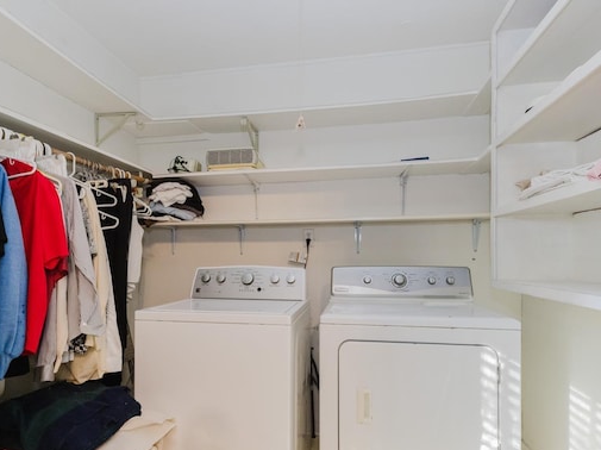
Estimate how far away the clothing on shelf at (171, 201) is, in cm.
205.9
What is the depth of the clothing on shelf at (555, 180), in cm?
120.2
